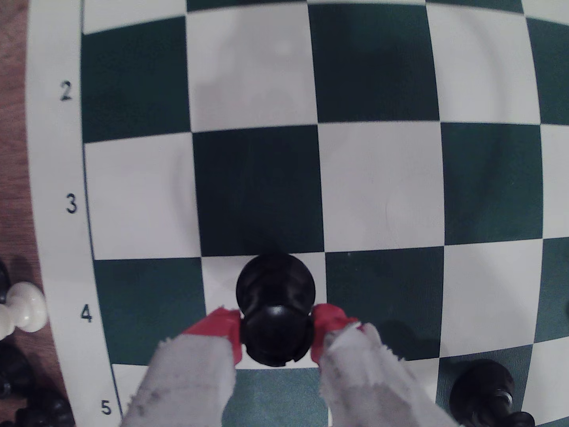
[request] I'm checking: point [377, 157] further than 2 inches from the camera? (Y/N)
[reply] Y
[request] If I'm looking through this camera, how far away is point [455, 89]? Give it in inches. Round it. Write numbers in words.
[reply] five inches
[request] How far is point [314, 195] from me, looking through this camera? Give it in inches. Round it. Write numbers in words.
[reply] six inches
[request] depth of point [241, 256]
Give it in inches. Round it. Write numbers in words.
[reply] six inches
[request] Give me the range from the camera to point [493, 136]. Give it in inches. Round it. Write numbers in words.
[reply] five inches
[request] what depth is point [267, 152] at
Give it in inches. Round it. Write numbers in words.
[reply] six inches
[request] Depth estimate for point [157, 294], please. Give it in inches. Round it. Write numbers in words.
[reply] six inches
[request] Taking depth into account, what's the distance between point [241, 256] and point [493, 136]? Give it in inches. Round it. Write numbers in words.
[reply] three inches
